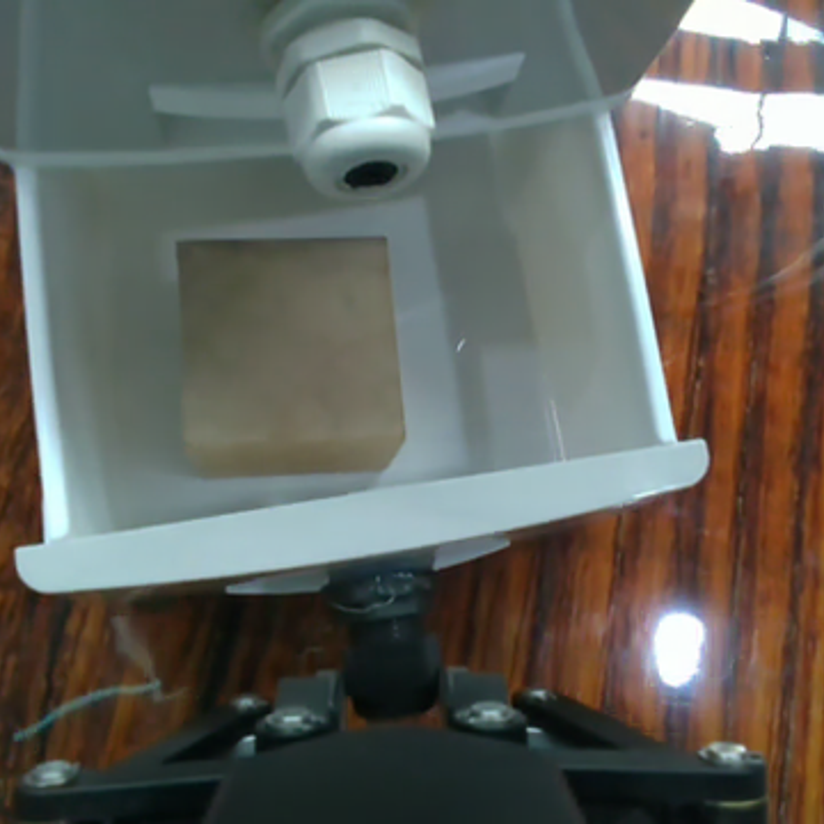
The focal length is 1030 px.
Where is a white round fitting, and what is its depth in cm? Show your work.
Position in the image: (349, 78)
Endpoints: (286, 125), (427, 94)
Apparent span = sqrt((427 - 286)^2 + (125 - 94)^2) = 144 px
True span: about 2.4 cm
Depth = focal length * true span / apparent span = 1030 * 2.4 / 144 = 17.2 cm
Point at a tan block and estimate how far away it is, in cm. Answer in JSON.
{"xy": [294, 385], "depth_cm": 25.4}
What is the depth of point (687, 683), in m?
0.349
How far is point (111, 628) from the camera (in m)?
0.331
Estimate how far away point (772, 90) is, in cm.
39.6
